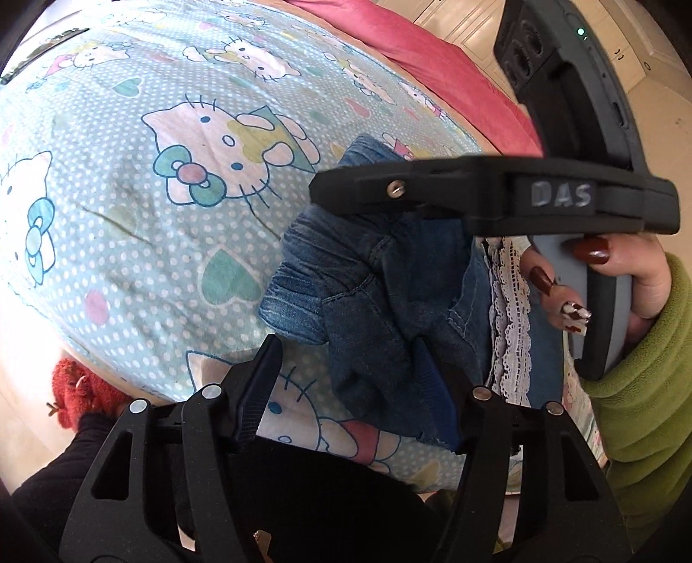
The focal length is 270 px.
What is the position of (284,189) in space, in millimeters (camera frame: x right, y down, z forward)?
(-35, -50, 147)

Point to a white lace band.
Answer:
(510, 312)

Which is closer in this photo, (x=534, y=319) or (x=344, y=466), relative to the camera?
(x=344, y=466)

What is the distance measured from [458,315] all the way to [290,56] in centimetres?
33.7

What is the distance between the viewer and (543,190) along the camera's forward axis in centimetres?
5.5

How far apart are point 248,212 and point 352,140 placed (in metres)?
0.136

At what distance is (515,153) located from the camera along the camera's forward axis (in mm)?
657

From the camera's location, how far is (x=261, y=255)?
125 mm

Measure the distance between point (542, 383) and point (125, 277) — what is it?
33.5 centimetres

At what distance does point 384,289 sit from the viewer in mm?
104

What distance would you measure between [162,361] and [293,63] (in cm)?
32.0

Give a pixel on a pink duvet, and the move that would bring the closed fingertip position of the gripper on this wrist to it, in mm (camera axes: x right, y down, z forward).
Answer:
[432, 56], offset (237, -630, 382)

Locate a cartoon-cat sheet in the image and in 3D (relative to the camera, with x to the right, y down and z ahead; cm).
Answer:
[129, 208], at (-10.6, -3.3, 9.5)

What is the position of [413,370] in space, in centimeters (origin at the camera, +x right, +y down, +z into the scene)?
(2.9, 4.0, 10.5)

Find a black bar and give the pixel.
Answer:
(475, 199)

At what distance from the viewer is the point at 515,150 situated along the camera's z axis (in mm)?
654

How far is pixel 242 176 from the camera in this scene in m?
0.134

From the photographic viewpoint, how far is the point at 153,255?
3.85 inches

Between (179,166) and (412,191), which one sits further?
(179,166)

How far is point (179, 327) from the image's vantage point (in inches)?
3.79

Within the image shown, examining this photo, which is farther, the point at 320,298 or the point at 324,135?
the point at 324,135
